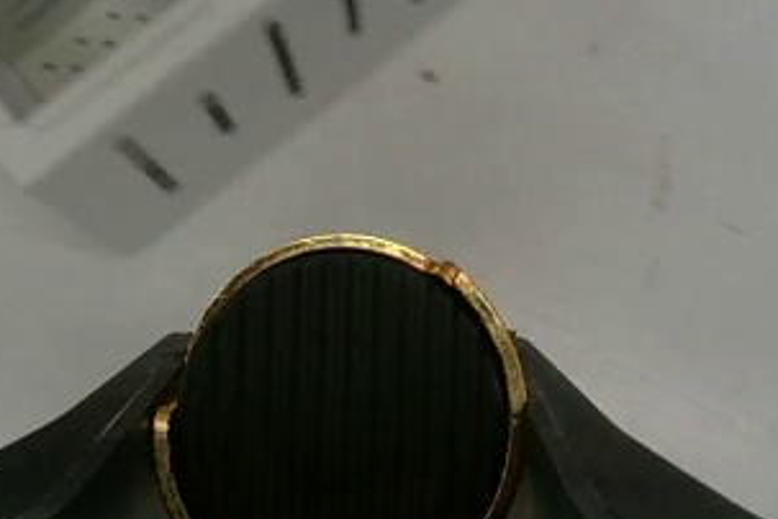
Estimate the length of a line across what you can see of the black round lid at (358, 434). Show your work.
Actual size ~ 4.1 cm
Edges: (187, 354), (508, 505)
Apparent size = sqrt((508 - 187)**2 + (505 - 354)**2) = 355 px
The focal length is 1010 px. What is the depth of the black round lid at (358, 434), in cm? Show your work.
Distance from the camera = focal length * actual size / apparent size = 1010 * 4.1 / 355 = 11.7 cm
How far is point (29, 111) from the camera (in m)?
0.321
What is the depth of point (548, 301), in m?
0.428
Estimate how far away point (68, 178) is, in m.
0.326
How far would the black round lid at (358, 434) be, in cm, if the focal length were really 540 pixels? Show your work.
Distance from the camera = focal length * actual size / apparent size = 540 * 4.1 / 355 = 6.2 cm
